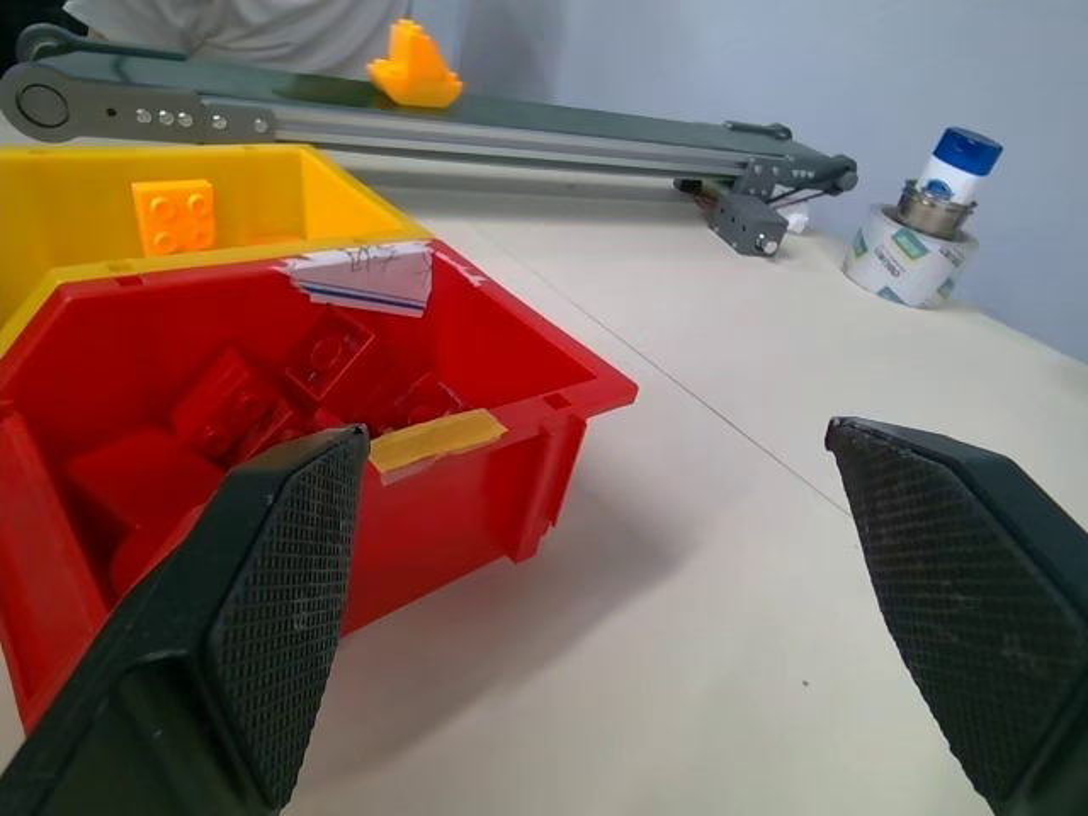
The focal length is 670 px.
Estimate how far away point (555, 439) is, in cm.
20.2
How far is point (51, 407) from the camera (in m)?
0.20
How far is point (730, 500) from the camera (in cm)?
30.1
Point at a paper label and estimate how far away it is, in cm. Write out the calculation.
Position in the image: (359, 277)
Opposite edges: (357, 249), (357, 308)
Size in the image = 308 - 249 = 59 px
Physical size: about 2.3 cm
Depth = focal length * physical size / size in the image = 670 * 2.3 / 59 = 26.1 cm
